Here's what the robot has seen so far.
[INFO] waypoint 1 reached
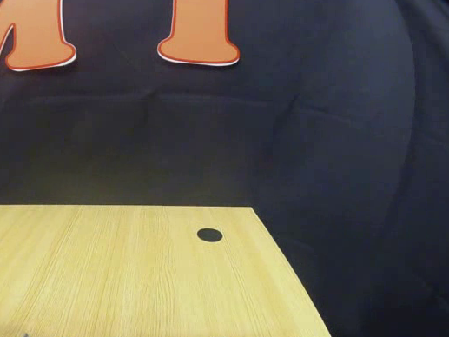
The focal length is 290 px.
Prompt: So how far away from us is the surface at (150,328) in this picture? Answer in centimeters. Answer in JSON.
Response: {"value_cm": 30.4}

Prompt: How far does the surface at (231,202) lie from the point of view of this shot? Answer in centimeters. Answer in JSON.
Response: {"value_cm": 71.2}

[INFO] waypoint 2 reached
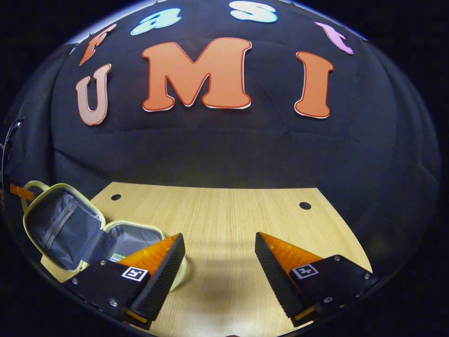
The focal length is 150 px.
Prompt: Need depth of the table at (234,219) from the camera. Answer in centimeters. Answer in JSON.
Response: {"value_cm": 48.7}

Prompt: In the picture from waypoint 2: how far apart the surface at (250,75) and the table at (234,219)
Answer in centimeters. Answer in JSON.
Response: {"value_cm": 53.6}

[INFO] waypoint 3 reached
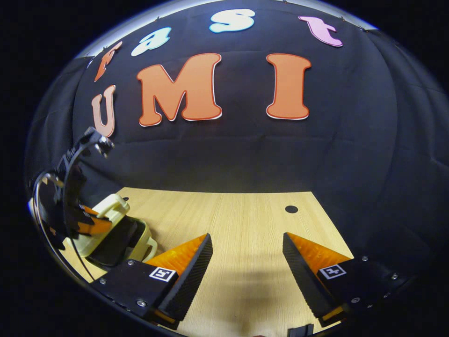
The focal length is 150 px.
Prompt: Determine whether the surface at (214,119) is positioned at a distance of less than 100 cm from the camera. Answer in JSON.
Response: {"value": true}

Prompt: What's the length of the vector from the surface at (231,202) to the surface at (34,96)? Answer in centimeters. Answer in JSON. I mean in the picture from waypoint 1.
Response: {"value_cm": 54.1}

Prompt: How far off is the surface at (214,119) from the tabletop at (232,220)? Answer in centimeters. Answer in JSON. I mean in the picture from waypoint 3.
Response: {"value_cm": 42.0}

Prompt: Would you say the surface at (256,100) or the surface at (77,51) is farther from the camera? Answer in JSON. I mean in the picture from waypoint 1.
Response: {"value": "surface at (256,100)"}

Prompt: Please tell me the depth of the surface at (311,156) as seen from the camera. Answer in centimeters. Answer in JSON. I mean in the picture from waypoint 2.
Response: {"value_cm": 54.8}

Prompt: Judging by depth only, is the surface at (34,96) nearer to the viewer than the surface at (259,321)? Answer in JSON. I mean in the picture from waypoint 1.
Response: {"value": false}

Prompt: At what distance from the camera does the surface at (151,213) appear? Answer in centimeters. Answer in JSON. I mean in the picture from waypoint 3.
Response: {"value_cm": 57.2}

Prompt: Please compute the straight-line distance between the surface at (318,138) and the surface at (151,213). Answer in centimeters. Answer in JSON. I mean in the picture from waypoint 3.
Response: {"value_cm": 78.0}

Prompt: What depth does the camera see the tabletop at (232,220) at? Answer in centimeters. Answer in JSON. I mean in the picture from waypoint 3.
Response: {"value_cm": 52.0}

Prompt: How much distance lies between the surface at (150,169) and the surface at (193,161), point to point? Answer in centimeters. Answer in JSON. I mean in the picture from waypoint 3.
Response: {"value_cm": 24.8}

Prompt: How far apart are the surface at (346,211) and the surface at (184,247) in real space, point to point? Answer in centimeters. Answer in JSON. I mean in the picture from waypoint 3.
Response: {"value_cm": 80.5}

